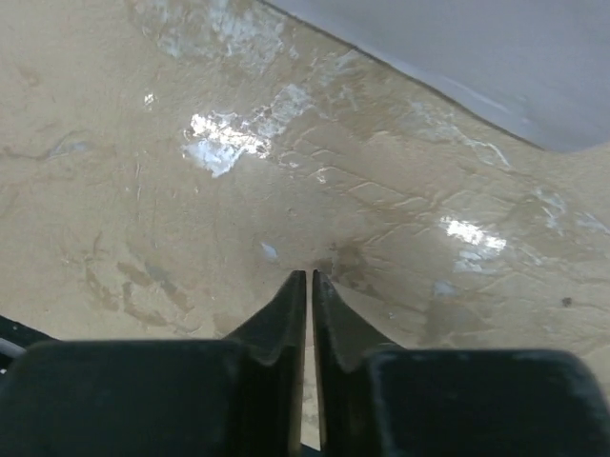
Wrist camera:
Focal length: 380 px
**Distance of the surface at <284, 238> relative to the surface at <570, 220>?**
112 millimeters

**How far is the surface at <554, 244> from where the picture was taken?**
143 millimeters

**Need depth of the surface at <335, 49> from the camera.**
132 millimeters

